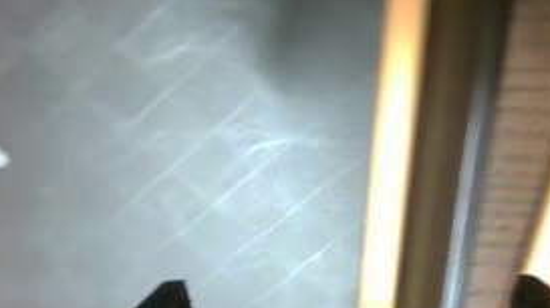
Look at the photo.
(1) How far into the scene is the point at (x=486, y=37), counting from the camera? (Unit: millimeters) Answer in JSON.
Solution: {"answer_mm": 121}
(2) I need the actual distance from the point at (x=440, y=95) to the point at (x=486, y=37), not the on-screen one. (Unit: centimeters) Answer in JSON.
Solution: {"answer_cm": 1.5}
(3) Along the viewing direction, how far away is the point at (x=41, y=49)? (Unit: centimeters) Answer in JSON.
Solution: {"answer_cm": 13.0}
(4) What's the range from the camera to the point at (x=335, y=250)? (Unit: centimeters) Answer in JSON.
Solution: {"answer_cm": 14.7}
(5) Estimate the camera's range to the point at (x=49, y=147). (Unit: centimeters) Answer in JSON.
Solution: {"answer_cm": 14.0}
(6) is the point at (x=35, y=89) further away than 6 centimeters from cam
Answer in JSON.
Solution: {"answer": true}
